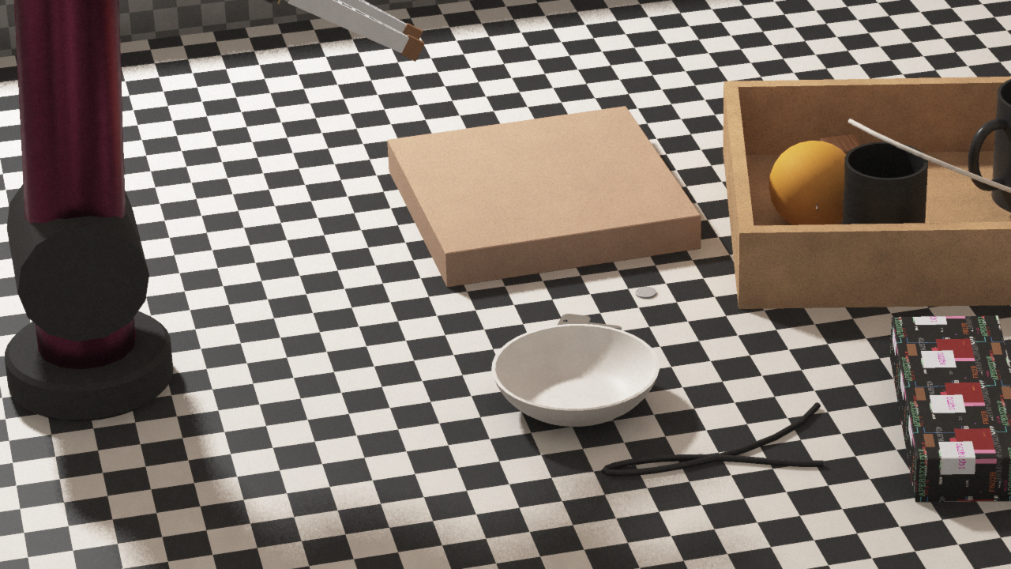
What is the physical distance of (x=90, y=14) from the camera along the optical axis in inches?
90.24

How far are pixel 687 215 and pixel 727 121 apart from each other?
4.78 inches

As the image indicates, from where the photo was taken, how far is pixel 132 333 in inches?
96.75

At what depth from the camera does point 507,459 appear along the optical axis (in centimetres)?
236.5

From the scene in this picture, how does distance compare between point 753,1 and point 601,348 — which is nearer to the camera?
point 601,348

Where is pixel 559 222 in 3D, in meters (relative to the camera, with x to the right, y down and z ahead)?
(0.048, -0.055, 2.637)

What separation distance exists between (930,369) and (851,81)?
0.469 metres

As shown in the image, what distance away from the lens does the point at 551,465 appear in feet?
7.729

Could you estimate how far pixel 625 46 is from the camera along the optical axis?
9.970 ft

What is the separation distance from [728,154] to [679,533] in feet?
1.787

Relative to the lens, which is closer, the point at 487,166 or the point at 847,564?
the point at 847,564

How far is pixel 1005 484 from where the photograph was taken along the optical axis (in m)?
2.285

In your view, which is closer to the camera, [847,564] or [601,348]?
[847,564]

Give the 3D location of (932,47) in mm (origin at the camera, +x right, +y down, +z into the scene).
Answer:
(436, -242, 3017)

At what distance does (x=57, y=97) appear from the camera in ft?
7.605

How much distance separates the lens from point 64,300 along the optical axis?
7.819 feet

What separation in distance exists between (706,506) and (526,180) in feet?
1.674
